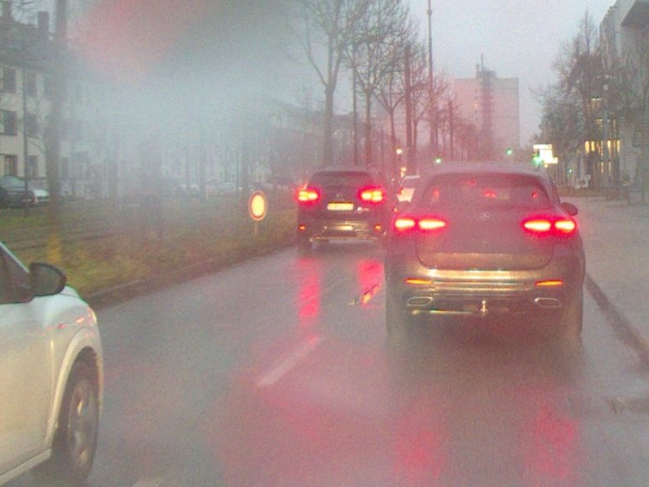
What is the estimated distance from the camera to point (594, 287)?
11.2m

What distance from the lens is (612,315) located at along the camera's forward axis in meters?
11.2

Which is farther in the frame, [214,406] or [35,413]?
[214,406]

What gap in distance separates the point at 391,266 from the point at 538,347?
1.43m

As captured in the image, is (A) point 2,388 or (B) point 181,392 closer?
(A) point 2,388

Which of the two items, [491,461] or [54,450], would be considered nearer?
[54,450]

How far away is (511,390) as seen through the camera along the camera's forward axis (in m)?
11.3

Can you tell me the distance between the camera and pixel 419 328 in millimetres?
11391

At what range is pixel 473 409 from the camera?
11317 millimetres

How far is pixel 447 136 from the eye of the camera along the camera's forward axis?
11.3m

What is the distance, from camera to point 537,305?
444 inches

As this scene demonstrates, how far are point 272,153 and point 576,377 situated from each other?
17996 millimetres

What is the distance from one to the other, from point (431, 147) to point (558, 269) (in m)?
1.49

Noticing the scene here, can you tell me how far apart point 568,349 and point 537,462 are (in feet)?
3.10

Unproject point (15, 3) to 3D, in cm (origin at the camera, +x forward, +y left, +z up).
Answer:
(4636, 1052, 785)

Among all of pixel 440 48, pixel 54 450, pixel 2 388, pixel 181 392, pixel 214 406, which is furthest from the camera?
pixel 440 48

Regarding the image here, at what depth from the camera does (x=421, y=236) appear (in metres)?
11.4

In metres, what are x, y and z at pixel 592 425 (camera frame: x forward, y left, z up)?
(11.14, -2.29, -1.49)

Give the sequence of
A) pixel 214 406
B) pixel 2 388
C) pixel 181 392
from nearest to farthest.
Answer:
pixel 2 388
pixel 214 406
pixel 181 392

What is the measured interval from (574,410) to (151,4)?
12501 millimetres

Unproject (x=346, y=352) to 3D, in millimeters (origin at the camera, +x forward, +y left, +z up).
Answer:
(11420, -197, -890)

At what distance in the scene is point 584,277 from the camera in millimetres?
11227

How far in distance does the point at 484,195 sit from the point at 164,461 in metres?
5.04
